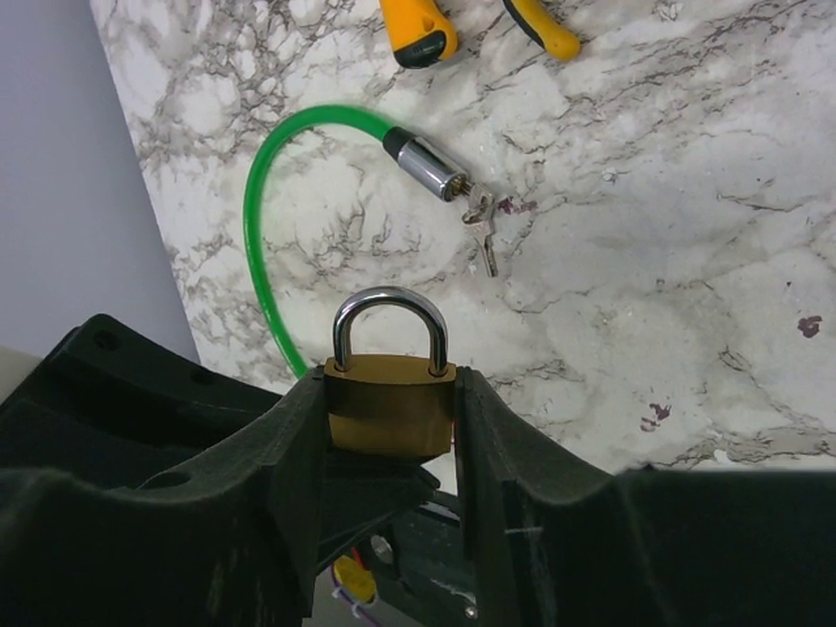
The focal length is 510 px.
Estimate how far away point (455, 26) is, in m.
0.274
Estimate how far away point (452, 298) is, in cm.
33.5
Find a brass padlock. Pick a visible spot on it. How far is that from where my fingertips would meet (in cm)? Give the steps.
Where the fingertips would meet: at (401, 384), depth ≈ 14.9 cm
Brass padlock: at (389, 401), depth ≈ 13.8 cm
Forward = object depth − fingertip depth = 13.8 − 14.9 = -1.1 cm
Right of the fingertips ≈ -0.3 cm
Down from the fingertips ≈ 0.3 cm
Total distance = √(forward² + right² + down²) = √((-1.1)² + (-0.3)² + 0.3²) = 1.2 cm
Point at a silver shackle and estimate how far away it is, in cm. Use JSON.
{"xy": [387, 294], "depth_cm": 12.6}
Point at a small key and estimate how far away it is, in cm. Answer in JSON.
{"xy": [477, 221], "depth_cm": 29.8}
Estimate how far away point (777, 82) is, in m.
0.190
